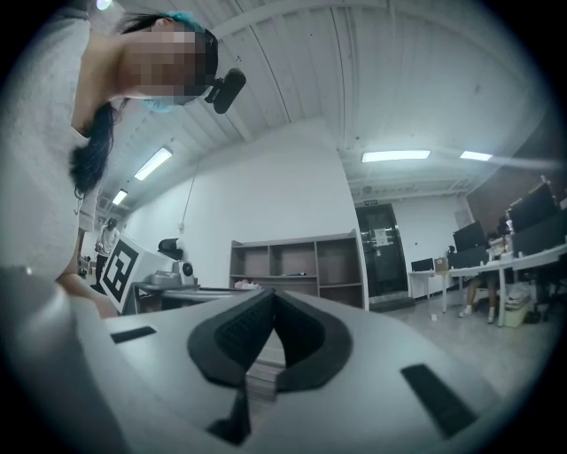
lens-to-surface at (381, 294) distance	2.8 m
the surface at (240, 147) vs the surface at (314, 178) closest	the surface at (314, 178)
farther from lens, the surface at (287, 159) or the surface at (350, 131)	the surface at (350, 131)
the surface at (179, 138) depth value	1.5 m
